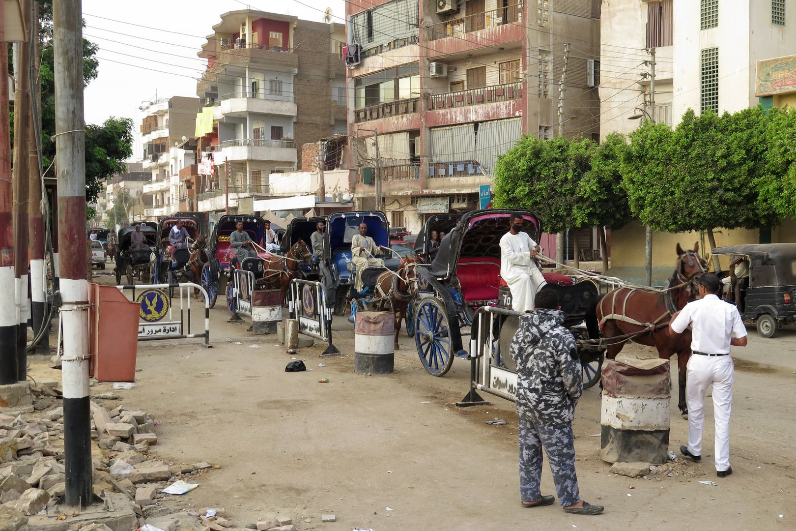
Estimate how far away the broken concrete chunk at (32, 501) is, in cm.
516.8
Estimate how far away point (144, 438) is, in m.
7.699
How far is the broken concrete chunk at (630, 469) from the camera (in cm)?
661.3
